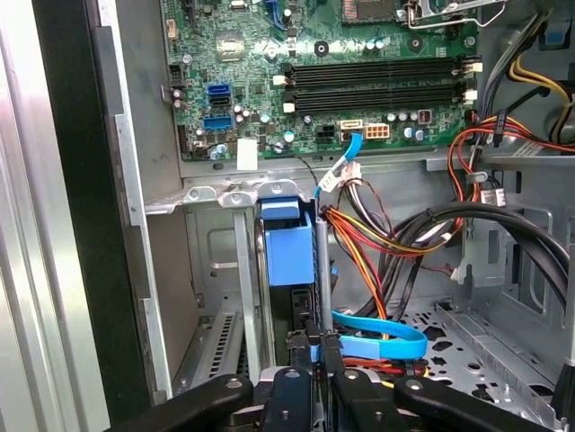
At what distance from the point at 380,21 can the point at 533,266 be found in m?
0.241

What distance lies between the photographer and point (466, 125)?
11.48 inches

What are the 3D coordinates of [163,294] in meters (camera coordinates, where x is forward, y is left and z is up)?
(0.226, 0.079, -0.047)

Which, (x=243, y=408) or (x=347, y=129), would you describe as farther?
(x=347, y=129)

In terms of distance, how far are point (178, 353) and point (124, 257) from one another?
0.116 m

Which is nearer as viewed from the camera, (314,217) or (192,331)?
(314,217)

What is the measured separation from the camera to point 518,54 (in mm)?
265

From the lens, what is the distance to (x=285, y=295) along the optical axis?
169 mm

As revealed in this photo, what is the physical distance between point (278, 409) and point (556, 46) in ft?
1.174

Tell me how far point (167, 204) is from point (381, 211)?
20.5 cm

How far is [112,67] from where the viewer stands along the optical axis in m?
0.135

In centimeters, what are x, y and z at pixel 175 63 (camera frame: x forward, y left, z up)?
(27.1, 8.6, 12.0)

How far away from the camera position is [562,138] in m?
0.298

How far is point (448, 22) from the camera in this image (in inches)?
10.50

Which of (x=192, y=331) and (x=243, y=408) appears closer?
(x=243, y=408)

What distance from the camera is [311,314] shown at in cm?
17.3

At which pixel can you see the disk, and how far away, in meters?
(289, 256), 0.161 meters

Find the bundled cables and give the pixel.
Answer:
(377, 229)

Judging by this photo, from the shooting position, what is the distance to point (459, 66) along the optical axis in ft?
0.895
